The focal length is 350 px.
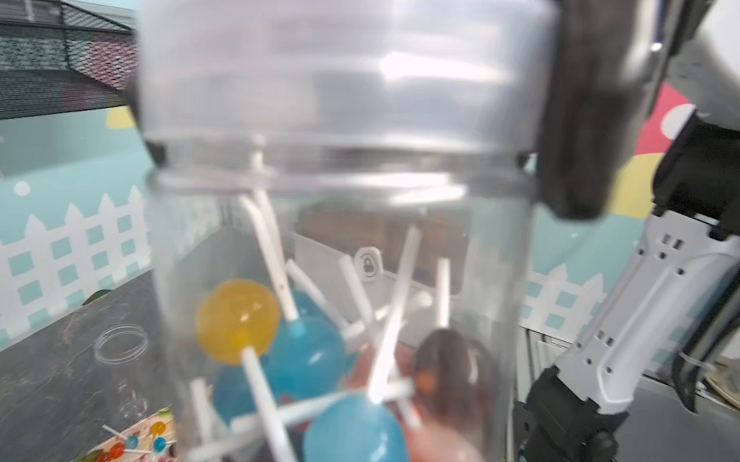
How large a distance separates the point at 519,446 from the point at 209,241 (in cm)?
57.3

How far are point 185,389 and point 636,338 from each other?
1.338 ft

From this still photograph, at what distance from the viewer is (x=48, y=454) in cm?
35.6

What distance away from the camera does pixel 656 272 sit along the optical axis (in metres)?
0.340

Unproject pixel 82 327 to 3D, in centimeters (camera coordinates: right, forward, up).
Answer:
(-47.2, 52.5, -14.8)

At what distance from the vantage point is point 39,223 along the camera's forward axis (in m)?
0.516

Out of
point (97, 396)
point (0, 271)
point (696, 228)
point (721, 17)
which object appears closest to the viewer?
point (721, 17)

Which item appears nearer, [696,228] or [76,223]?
[696,228]

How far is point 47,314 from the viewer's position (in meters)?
0.549

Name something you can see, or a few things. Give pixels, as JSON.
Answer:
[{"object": "lid", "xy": [343, 53]}, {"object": "jar", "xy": [331, 326]}]

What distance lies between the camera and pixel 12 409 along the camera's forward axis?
0.389m

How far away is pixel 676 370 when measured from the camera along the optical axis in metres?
0.693

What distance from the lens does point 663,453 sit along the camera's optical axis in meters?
0.553

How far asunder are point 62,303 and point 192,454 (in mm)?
737

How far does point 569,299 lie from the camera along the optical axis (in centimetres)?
73.1

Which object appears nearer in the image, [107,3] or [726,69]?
[726,69]

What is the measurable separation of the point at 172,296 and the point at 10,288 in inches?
26.82

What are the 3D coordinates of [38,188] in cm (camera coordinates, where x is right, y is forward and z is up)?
(-51.9, 50.6, 6.3)
